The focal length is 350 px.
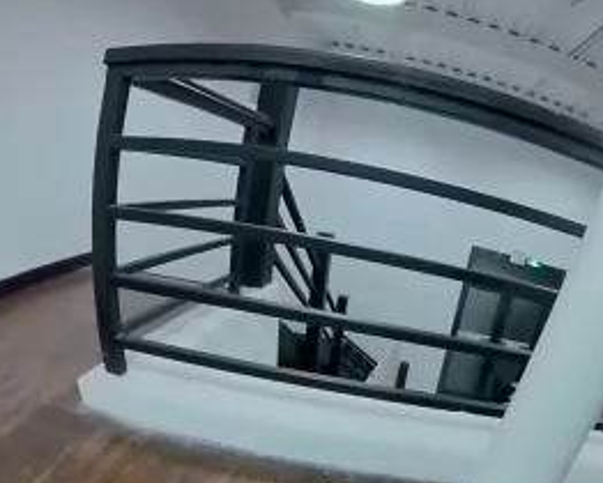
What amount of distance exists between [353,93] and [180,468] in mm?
984

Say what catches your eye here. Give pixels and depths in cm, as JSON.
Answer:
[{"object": "white ledge", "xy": [229, 401], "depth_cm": 97.6}, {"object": "black railing", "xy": [325, 72], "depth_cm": 79.6}]

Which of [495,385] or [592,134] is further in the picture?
[495,385]

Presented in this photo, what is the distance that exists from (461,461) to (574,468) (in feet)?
1.204

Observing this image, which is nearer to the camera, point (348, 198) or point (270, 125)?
point (270, 125)

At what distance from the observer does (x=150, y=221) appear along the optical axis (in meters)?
0.967

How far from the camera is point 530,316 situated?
5.590 metres

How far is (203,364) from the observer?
97.9cm

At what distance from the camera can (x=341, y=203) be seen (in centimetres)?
606.1

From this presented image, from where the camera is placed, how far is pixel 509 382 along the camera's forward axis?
518.3 cm

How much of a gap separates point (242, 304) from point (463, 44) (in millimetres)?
4501

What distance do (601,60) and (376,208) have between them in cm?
391.8

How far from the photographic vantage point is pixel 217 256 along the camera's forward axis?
342.7cm

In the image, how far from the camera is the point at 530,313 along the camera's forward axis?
5596 mm

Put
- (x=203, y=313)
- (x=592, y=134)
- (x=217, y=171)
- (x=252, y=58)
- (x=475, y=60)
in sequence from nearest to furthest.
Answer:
(x=592, y=134)
(x=252, y=58)
(x=203, y=313)
(x=217, y=171)
(x=475, y=60)

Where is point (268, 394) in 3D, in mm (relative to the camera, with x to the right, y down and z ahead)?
(-121, 438, 1017)

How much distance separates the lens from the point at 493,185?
538.9 cm

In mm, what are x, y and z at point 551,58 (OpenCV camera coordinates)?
(2663, -2461, 3493)
